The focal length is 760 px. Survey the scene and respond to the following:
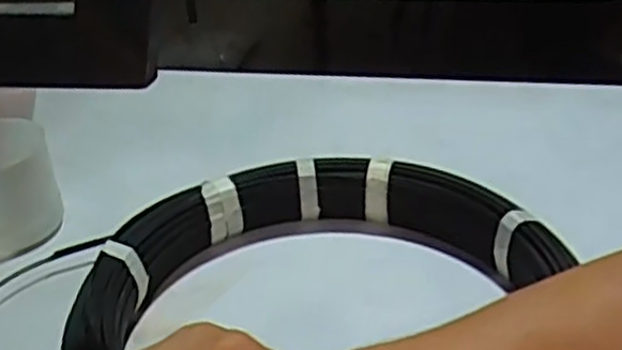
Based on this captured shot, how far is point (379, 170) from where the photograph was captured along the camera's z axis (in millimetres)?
536

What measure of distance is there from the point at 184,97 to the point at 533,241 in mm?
369

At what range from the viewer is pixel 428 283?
0.508 meters

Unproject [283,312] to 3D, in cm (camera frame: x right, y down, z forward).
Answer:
(-1.8, 8.9, 49.2)

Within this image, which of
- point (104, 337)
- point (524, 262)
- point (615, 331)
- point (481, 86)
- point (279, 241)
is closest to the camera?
point (615, 331)

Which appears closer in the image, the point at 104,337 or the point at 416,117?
the point at 104,337

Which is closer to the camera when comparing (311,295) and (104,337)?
(104,337)

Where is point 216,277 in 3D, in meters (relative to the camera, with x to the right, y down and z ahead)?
(-0.063, 0.069, 0.509)

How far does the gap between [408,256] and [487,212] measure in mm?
66

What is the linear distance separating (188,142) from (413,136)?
0.672 feet

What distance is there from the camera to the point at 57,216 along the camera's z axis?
552 mm

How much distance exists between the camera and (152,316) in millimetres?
485

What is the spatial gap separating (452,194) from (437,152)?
18.0 centimetres

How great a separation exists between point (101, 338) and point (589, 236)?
459 mm

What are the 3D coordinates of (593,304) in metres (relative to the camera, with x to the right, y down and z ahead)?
(0.117, 0.054, 0.320)

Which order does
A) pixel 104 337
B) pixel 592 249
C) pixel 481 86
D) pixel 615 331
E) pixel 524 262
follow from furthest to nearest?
1. pixel 481 86
2. pixel 592 249
3. pixel 524 262
4. pixel 104 337
5. pixel 615 331

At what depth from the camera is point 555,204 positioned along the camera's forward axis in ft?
2.228

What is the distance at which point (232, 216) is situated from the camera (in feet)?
1.730

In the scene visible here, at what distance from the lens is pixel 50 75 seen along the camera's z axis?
356mm

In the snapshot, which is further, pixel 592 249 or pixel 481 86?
pixel 481 86

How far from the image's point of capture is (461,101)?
73.1 cm

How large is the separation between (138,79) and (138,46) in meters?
0.017

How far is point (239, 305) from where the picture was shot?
1.605ft
